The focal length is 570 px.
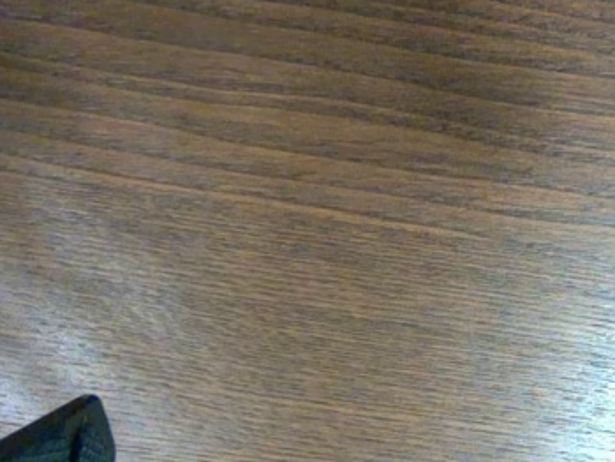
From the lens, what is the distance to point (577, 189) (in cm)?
11.9

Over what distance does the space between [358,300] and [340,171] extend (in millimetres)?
32

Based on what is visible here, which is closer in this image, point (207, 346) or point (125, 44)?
point (125, 44)

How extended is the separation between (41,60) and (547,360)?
5.38 inches

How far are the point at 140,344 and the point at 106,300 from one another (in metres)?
0.014

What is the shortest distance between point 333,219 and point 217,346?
4.7 cm

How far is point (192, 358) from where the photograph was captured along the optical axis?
15.6 cm

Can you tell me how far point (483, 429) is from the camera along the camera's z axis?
0.478 feet

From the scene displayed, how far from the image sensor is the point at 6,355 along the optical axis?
16.8 centimetres

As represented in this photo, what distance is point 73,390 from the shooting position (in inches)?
6.63

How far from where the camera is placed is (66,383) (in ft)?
0.551

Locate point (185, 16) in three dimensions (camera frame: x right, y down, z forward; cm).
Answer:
(-2.5, -4.5, 12.5)

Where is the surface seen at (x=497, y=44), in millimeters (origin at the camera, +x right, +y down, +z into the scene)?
(39, -38, 113)

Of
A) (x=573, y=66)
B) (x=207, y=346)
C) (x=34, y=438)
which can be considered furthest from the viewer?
(x=207, y=346)

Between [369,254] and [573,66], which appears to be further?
[369,254]

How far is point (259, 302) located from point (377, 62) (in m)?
0.065

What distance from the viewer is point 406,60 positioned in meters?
0.118

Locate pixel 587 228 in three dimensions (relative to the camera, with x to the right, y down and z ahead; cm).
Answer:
(6.3, -0.1, 12.1)

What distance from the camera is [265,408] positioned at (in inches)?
6.19

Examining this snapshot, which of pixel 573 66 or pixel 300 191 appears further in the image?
pixel 300 191

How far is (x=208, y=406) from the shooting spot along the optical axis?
16.1 centimetres

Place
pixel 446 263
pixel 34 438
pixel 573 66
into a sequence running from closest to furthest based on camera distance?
pixel 34 438
pixel 573 66
pixel 446 263
